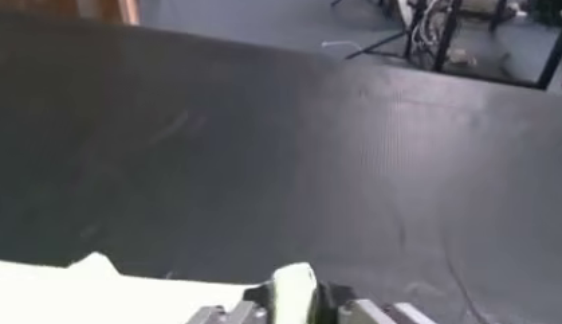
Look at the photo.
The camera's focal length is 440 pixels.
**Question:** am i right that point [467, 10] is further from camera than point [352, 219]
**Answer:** Yes.

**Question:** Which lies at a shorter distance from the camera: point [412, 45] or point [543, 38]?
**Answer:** The closer one is point [412, 45].

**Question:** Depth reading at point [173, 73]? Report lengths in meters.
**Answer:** Somewhere near 0.438m.

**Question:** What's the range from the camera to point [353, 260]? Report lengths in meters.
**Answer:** 0.260m from the camera.

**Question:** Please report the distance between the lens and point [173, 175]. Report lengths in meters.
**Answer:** It's 0.314m away.

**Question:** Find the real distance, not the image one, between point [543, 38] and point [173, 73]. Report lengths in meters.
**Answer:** Close to 3.203m.

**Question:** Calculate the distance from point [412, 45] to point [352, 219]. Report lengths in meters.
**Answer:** About 2.096m.

